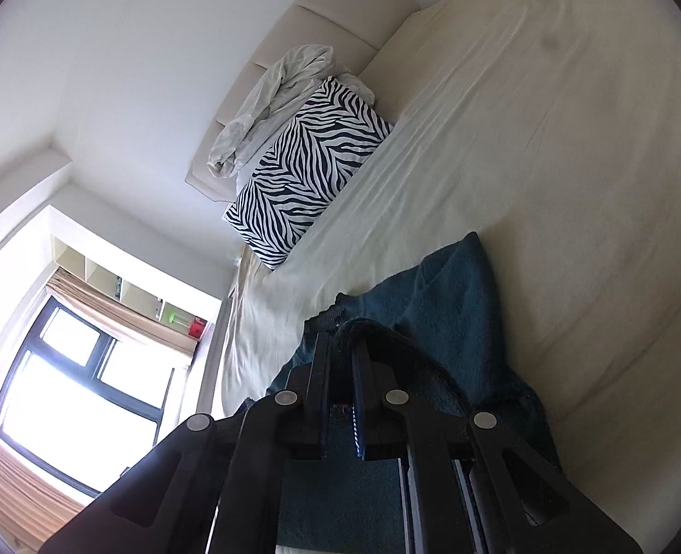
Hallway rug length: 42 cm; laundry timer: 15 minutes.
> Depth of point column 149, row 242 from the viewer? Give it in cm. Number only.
193.1
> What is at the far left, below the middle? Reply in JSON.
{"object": "window"}
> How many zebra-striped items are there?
There is one zebra-striped item.
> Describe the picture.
A black gripper is over a dark teal garment on a bed with a beige sheet, with a zebra-print pillow near the headboard and a bright window to the left.
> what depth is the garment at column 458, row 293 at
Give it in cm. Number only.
24.1
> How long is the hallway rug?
42 cm
